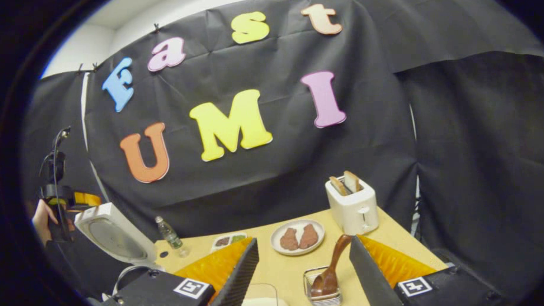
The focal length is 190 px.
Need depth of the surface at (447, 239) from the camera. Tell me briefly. 60.8 cm.
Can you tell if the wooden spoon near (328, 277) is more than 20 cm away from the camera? yes
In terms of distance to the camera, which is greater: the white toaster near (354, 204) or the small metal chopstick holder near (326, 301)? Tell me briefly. It would be the white toaster.
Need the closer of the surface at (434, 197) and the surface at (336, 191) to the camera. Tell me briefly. The surface at (336, 191) is closer to the camera.
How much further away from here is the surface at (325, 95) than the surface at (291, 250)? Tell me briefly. It's 30.6 cm deeper.
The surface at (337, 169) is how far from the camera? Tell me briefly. 89.2 cm from the camera.
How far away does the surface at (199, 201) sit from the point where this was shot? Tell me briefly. About 89.0 cm from the camera.
